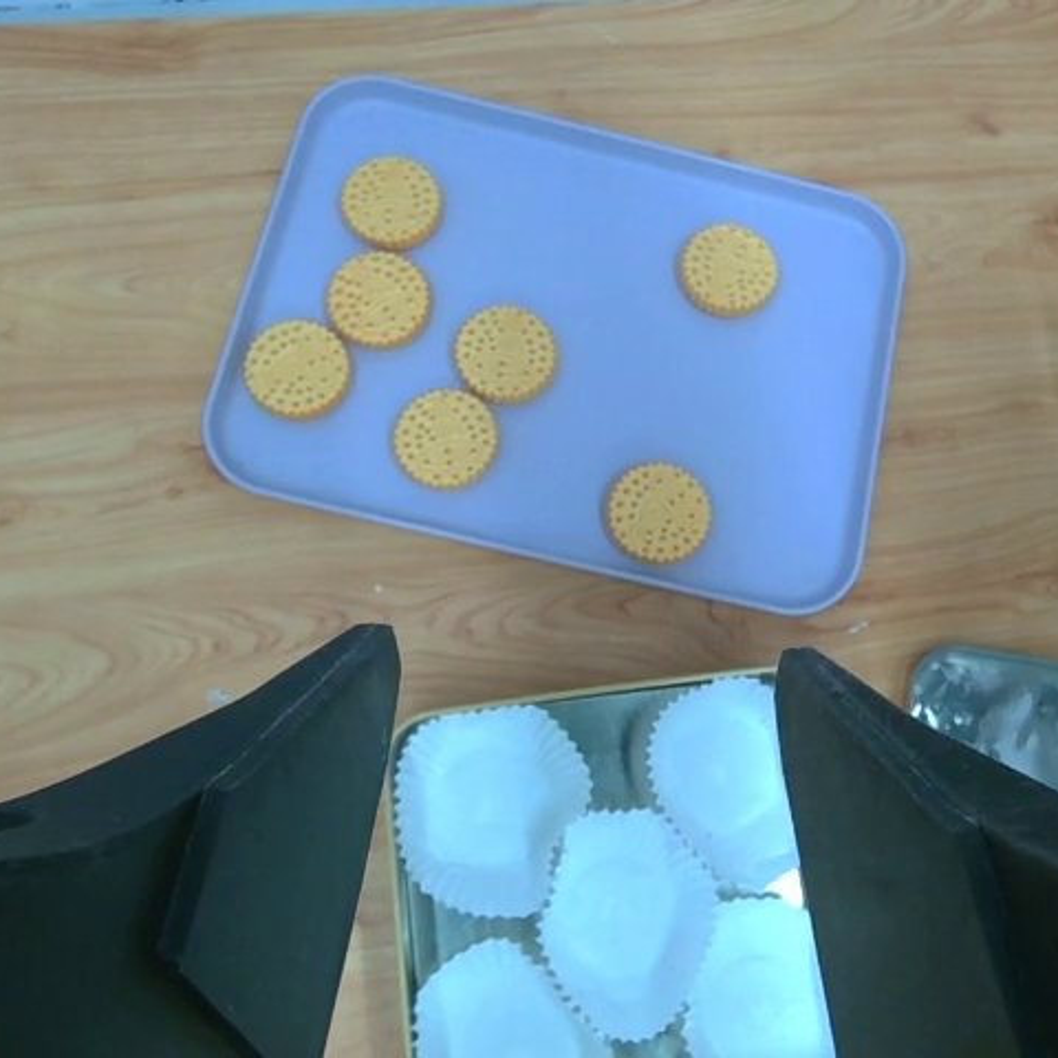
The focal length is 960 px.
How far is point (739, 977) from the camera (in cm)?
39.0
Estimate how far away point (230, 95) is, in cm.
47.7
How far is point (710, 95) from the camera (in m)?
0.503
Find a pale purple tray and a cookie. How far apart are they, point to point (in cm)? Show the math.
Pale purple tray: at (748, 397), depth ~ 46.4 cm
Cookie: at (730, 263), depth ~ 47.1 cm
Gap in the image plane ~ 6.8 cm
Depth gap = 47.1 - 46.4 = 0.7 cm
Distance = sqrt(gap in the image plane**2 + depth gap**2) = sqrt(6.8**2 + 0.7**2) = 6.8 cm
